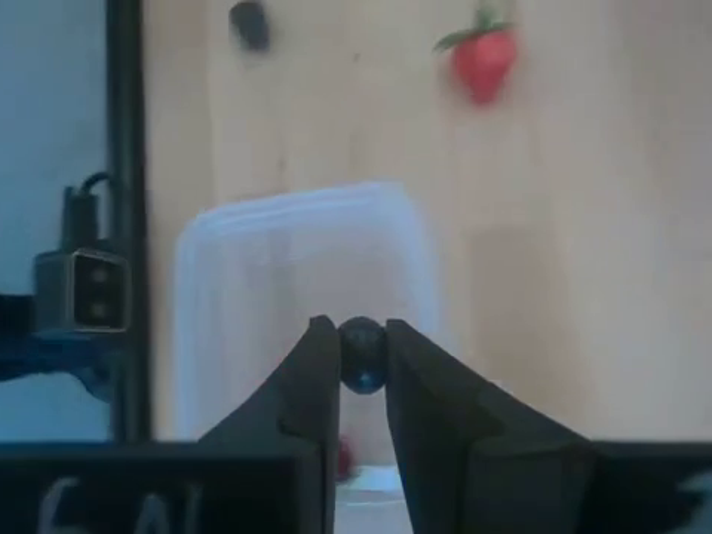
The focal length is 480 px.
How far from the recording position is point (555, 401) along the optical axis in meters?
0.235

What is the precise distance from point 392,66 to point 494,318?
152 millimetres

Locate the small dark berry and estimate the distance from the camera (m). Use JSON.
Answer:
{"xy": [362, 364], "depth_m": 0.105}

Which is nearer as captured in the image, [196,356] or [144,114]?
[196,356]

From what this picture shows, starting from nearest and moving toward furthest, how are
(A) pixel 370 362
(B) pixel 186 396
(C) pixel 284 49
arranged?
1. (A) pixel 370 362
2. (B) pixel 186 396
3. (C) pixel 284 49

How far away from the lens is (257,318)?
0.886ft

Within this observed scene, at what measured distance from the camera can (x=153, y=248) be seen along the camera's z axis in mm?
290

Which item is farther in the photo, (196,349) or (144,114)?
(144,114)

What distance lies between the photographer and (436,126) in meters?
0.267

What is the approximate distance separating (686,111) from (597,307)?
105 mm

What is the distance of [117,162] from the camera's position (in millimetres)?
298

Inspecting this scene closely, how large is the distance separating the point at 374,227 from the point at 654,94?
6.04 inches

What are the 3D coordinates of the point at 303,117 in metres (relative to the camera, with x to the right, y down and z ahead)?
(-0.032, -0.088, 0.283)

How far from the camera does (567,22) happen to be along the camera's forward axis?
26.2cm

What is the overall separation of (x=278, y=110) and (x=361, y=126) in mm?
53

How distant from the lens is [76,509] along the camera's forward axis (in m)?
0.034

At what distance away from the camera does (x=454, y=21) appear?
27.5 centimetres

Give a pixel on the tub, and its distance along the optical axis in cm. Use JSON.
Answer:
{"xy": [294, 297], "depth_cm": 26.8}

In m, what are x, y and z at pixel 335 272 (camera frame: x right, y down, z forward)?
(-0.012, 0.003, 0.266)
